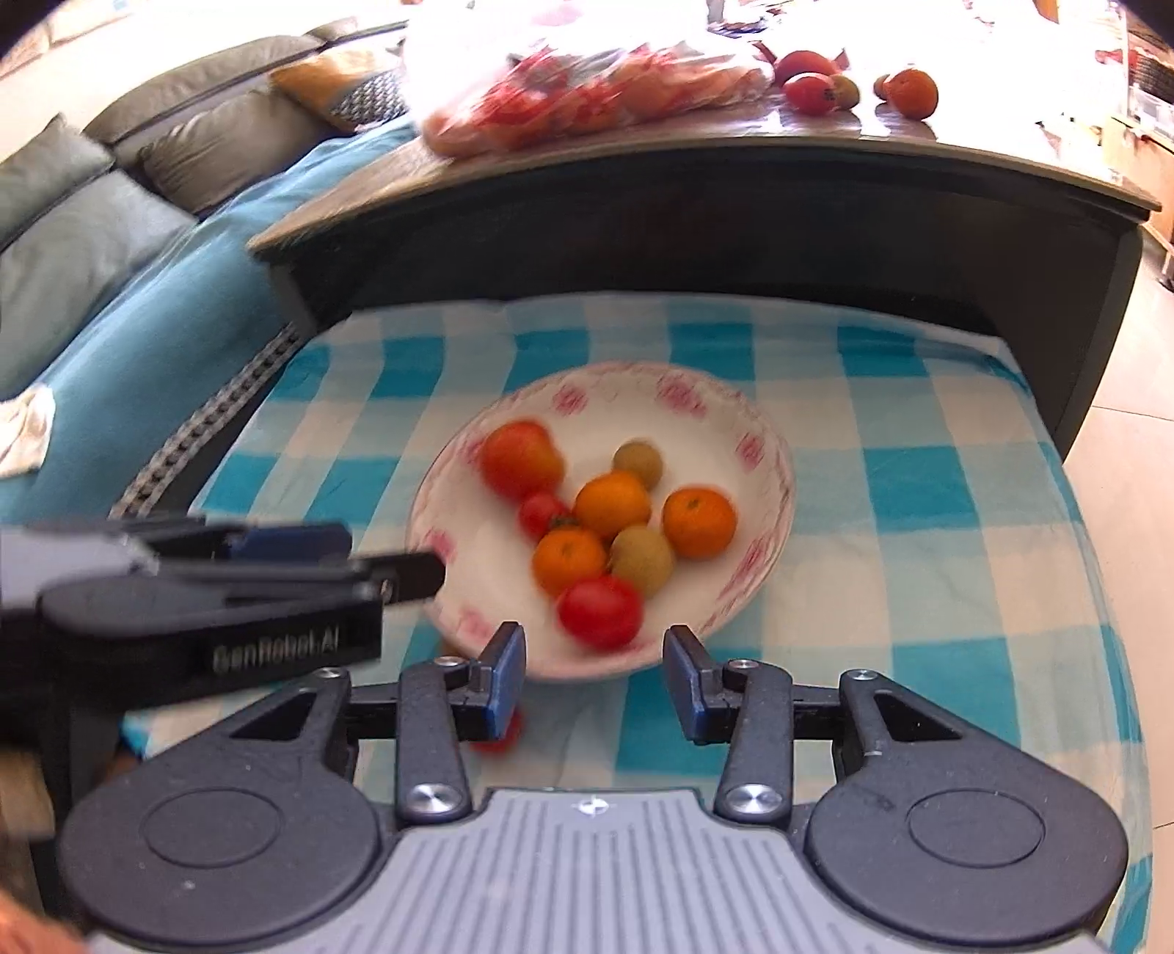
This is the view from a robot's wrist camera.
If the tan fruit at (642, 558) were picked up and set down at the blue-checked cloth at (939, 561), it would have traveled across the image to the right.
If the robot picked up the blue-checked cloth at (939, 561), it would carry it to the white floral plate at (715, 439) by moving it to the left in the frame.
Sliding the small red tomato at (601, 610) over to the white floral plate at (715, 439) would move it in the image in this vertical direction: up.
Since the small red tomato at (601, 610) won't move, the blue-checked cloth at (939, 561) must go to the left in the image to meet it.
